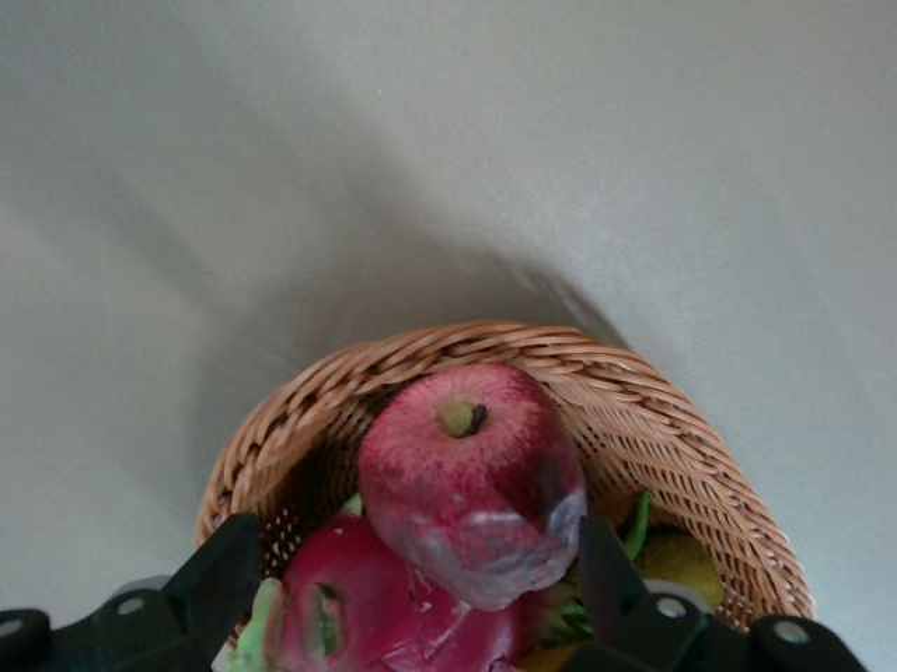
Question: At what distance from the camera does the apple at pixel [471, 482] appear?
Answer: 0.160 m.

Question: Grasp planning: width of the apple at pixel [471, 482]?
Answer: 0.069 m.

